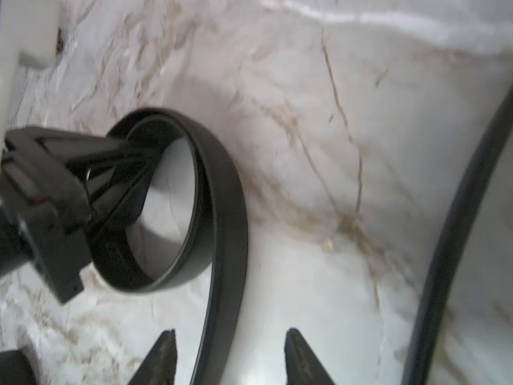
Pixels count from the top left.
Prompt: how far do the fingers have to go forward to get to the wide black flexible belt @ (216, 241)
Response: I'd say 54 millimetres.

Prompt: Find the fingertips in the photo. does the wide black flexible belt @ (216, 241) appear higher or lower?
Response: The wide black flexible belt @ (216, 241) is higher in the photo.

